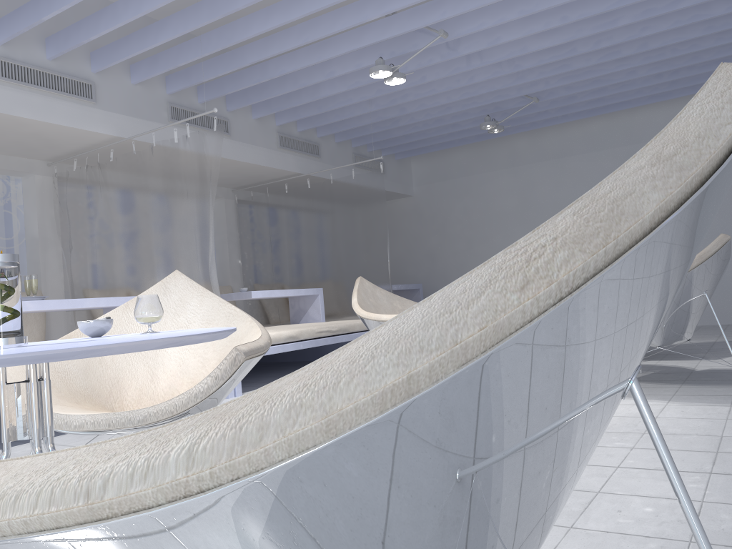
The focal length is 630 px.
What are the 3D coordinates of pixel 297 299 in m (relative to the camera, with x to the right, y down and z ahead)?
(-0.72, 0.26, 6.66)

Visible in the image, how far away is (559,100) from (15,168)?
5234mm

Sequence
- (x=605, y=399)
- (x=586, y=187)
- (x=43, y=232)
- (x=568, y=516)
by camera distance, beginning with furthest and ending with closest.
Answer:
1. (x=586, y=187)
2. (x=43, y=232)
3. (x=568, y=516)
4. (x=605, y=399)

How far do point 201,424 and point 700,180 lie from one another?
0.40 meters

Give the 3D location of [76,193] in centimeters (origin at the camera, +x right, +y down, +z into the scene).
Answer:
(-238, -67, 521)

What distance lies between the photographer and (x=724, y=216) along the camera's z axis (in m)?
6.88

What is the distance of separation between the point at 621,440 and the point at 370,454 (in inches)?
84.4

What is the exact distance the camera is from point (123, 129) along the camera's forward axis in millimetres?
4944

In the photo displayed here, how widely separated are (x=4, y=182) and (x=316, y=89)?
2.78m

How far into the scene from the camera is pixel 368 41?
15.3ft

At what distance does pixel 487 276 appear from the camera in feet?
1.30

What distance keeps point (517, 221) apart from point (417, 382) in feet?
26.4

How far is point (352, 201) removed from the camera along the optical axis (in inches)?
252

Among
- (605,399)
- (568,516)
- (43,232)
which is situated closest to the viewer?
(605,399)

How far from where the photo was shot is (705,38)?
5336 mm

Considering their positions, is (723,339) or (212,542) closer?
(212,542)

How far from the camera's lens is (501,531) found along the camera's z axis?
19.6 inches

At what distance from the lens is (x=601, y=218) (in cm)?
43

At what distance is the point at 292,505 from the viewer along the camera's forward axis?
0.37m

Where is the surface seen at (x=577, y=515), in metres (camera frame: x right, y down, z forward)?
(0.52, 0.59, 1.56)

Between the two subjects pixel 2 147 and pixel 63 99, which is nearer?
pixel 63 99

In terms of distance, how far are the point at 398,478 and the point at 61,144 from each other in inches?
210

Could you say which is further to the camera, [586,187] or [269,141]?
[586,187]
